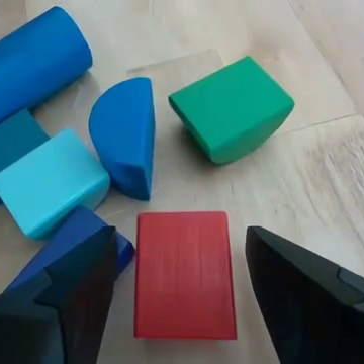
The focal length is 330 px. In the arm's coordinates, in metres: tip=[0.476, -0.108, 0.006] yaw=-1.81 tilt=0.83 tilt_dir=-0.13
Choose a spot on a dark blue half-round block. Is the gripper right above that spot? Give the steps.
Dark blue half-round block: at (127, 136)
Where the gripper would land: (182, 240)
Offset right in the picture ~ -0.018 m
Offset up in the picture ~ 0.030 m
Picture right, in the arm's axes = (cos(yaw), sin(yaw)) = (cos(-1.81), sin(-1.81)) = (-0.237, -0.972)
Picture up, in the arm's axes = (-sin(yaw), cos(yaw)) = (0.972, -0.237)
Move = offset right * picture right + offset up * picture up = -0.018 * (-0.237, -0.972) + 0.030 * (0.972, -0.237) = (0.033, 0.010) m
Target = tip + move = (0.476, -0.108) + (0.033, 0.010) = (0.509, -0.098) m
Distance to move = sqrt(0.033**2 + 0.010**2) = 0.034 m
Lined up (within 0.02 m)? 0.034 >= 0.02, so no
